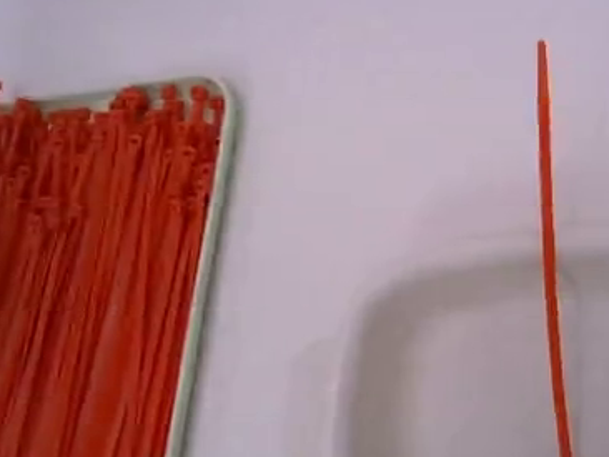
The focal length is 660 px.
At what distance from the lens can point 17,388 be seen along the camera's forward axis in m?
0.419

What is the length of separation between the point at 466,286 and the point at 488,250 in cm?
2.6

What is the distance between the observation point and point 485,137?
1.070ft

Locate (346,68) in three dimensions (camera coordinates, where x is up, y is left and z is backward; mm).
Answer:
(92, -25, -383)

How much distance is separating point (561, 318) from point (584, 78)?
121 mm

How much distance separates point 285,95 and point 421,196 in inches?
4.55

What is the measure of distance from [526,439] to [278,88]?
248mm

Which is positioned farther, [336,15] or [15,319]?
[15,319]

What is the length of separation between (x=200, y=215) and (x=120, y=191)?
0.068 m

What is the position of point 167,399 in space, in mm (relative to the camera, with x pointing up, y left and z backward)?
(-94, 74, -364)

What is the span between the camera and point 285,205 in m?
0.374

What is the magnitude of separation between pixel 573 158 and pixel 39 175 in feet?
1.148

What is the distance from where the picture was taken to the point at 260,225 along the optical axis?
37.8 centimetres

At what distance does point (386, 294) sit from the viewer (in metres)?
0.284

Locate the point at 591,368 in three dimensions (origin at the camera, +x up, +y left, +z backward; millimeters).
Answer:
(-60, -123, -264)

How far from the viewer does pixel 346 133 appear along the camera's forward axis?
1.210ft

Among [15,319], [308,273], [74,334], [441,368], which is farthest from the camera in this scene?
[15,319]

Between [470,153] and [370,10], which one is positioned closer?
[470,153]

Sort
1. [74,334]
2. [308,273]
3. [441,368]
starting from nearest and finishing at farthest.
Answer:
[441,368], [308,273], [74,334]

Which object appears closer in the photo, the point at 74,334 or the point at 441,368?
the point at 441,368

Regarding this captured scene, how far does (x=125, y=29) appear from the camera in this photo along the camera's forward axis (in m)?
0.493

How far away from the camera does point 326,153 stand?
371 mm

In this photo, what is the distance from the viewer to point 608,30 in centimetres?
31.0
